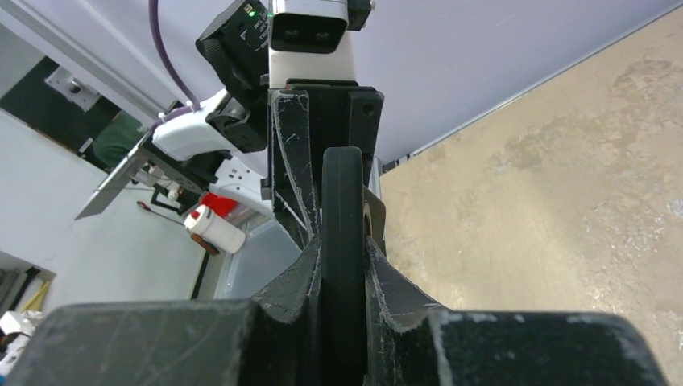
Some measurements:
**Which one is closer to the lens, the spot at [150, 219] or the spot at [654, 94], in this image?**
The spot at [654, 94].

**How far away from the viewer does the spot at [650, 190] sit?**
17.6 in.

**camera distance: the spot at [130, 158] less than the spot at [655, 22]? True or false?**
False.

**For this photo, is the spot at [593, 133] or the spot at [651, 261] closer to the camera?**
The spot at [651, 261].

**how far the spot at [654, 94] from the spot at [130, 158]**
51.6 in.

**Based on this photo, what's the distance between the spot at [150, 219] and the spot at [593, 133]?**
116.4 in.

